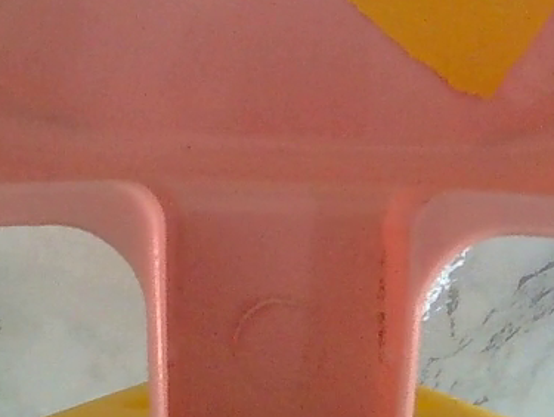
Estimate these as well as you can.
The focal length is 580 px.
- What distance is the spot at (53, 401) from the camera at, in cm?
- The depth is 13.0 cm.
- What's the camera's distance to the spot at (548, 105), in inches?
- Roughly 3.6 in from the viewpoint.
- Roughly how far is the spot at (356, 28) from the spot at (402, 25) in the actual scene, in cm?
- Around 0.7 cm.
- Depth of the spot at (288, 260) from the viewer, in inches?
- Somewhere near 2.2 in.
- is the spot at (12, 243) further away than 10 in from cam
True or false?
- False
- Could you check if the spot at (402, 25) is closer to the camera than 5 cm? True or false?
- False
